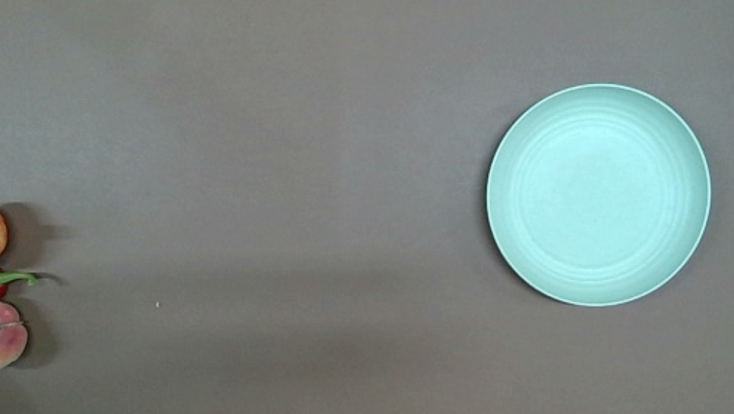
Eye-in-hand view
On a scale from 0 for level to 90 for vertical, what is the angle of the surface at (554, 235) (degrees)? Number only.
1
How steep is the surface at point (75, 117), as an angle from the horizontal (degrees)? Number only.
0
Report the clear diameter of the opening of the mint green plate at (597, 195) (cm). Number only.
21.2
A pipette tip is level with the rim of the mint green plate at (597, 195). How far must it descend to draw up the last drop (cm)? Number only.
1.6
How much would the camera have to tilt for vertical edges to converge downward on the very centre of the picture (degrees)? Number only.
7
